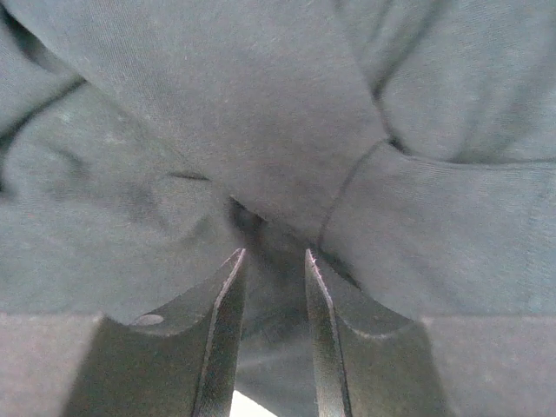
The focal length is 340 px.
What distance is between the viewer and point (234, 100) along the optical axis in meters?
0.133

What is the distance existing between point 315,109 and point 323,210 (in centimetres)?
4.4

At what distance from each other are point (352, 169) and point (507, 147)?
61 mm

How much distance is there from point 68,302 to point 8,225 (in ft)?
0.151

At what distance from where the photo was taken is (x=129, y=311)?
0.164 metres

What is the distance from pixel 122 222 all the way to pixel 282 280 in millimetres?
79

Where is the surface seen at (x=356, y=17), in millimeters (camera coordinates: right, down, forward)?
(31, -76, 133)

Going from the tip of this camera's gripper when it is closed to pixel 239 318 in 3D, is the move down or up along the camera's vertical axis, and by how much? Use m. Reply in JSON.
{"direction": "down", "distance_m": 0.019}

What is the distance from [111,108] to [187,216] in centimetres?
6.0

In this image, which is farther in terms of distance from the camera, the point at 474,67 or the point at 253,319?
the point at 253,319

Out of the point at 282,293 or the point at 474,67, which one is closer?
the point at 474,67

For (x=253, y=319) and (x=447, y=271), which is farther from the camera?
(x=253, y=319)

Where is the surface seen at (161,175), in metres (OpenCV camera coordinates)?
(-0.056, -0.018, 0.162)

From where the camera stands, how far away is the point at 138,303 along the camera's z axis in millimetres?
164

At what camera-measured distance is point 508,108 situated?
0.432 ft

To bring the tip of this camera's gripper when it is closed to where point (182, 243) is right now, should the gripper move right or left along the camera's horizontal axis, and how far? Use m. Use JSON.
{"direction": "left", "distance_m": 0.044}

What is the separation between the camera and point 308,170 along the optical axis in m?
0.145

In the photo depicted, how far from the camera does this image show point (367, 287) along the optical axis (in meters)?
0.151

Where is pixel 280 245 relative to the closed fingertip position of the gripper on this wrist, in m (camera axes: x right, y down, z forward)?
(0.002, -0.003, 0.014)

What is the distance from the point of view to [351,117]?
0.137 meters

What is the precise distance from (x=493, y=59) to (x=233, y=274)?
5.07 inches

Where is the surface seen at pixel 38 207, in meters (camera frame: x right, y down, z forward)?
(-0.111, -0.002, 0.156)

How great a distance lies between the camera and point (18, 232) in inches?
6.38

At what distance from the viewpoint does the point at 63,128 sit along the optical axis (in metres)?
0.153

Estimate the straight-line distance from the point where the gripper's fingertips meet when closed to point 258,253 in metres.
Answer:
0.015
